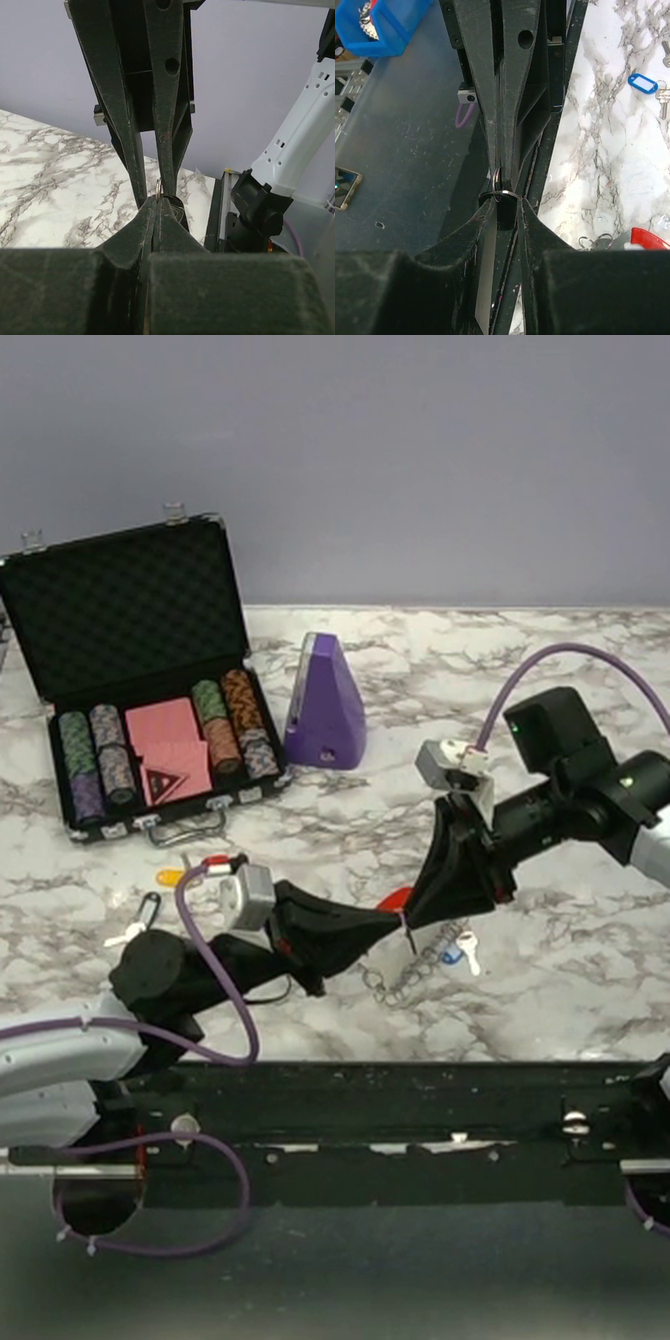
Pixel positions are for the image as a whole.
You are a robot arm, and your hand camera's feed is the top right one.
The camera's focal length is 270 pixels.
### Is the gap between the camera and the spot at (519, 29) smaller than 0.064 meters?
no

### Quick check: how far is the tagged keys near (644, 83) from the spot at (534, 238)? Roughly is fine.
about 0.40 meters

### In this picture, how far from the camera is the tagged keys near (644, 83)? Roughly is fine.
about 0.40 meters

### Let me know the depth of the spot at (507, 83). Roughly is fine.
about 0.14 meters

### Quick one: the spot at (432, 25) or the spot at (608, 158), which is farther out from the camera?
the spot at (432, 25)

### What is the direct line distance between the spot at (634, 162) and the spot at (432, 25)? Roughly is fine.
about 0.61 meters

